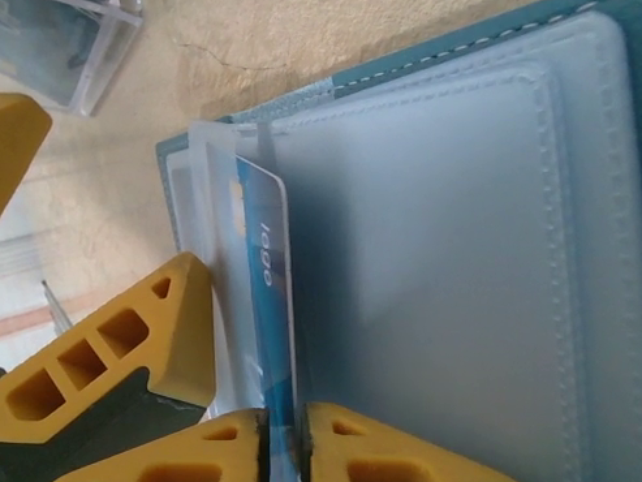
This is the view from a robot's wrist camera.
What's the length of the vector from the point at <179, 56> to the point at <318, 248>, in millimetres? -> I get 76 millimetres.
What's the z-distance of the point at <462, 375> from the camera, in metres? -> 0.083 metres, roughly.
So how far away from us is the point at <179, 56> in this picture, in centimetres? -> I'd estimate 14.2 centimetres.
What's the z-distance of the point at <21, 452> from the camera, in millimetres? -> Estimated at 100 millimetres.
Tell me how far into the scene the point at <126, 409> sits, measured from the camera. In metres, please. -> Roughly 0.109 metres.
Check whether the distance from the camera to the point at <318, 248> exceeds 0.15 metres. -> Nope.
